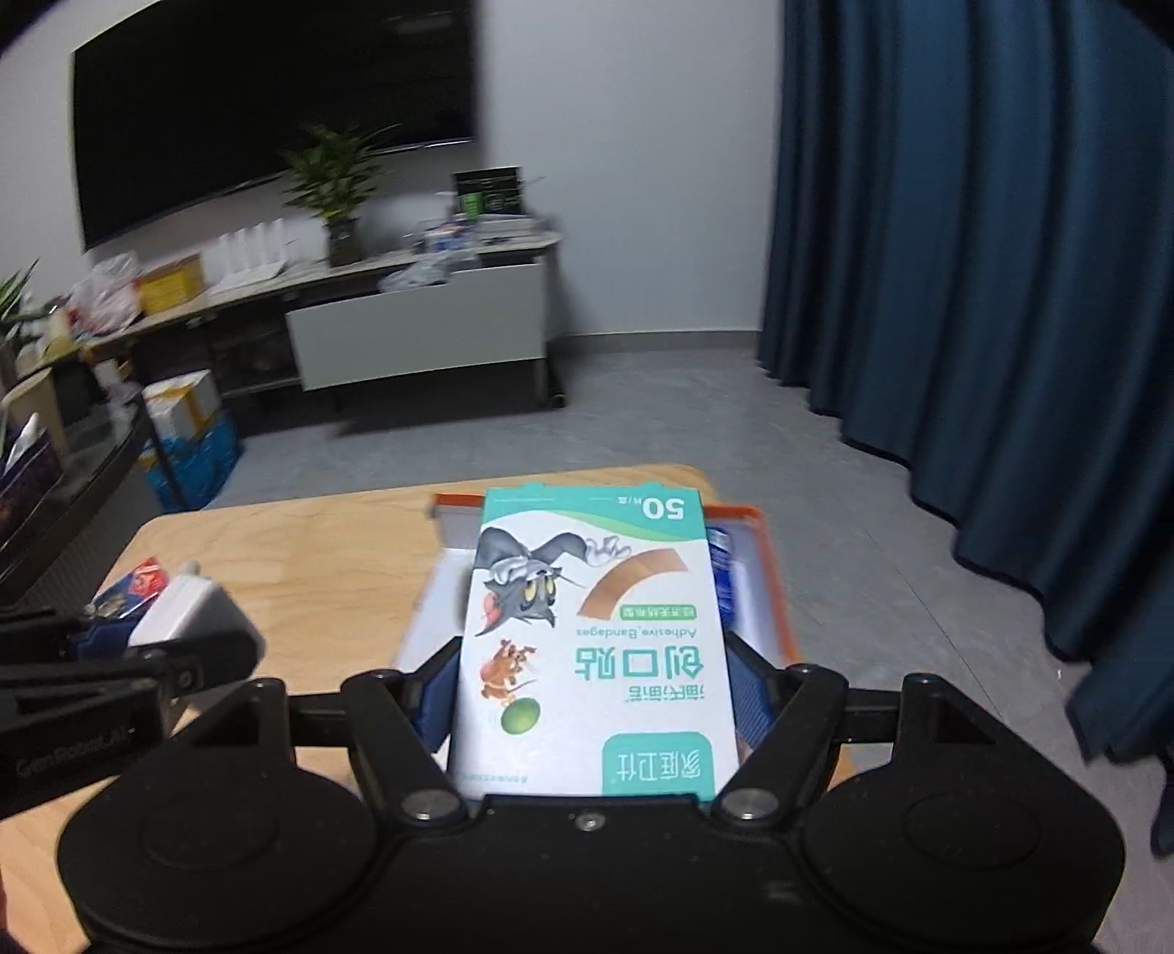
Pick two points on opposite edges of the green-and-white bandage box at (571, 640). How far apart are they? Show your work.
Real size ≈ 6.3 cm
Endpoints: (461, 638), (724, 644)
Size in pixels = √((724 - 461)² + (644 - 638)²) = 263 px
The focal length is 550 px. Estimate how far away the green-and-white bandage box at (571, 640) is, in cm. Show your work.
Distance from the camera = focal length · real size / size in pixels = 550 · 6.3 / 263 = 13.2 cm
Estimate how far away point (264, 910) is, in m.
0.034
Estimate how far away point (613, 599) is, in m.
0.133
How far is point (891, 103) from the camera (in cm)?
85.3
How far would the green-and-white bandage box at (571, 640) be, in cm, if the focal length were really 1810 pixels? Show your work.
Distance from the camera = focal length · real size / size in pixels = 1810 · 6.3 / 263 = 43.4 cm
